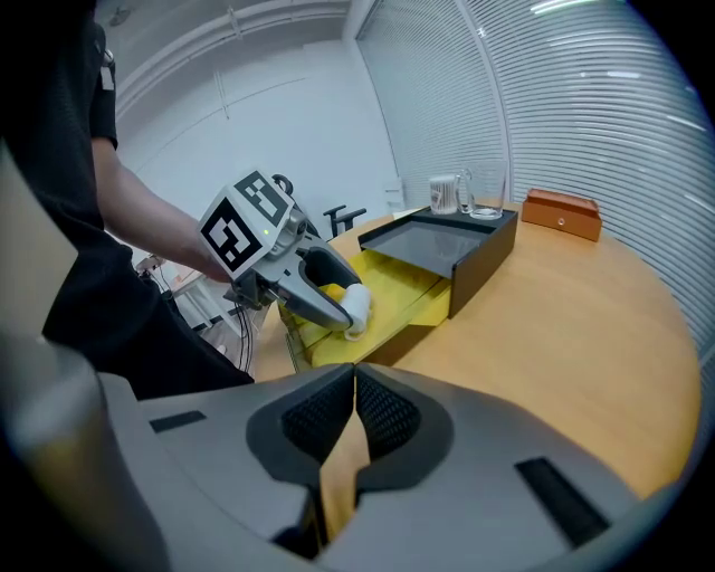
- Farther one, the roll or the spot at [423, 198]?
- The spot at [423, 198].
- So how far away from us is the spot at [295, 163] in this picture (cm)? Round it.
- 134cm.
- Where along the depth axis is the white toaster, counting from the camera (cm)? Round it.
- No white toaster in view.
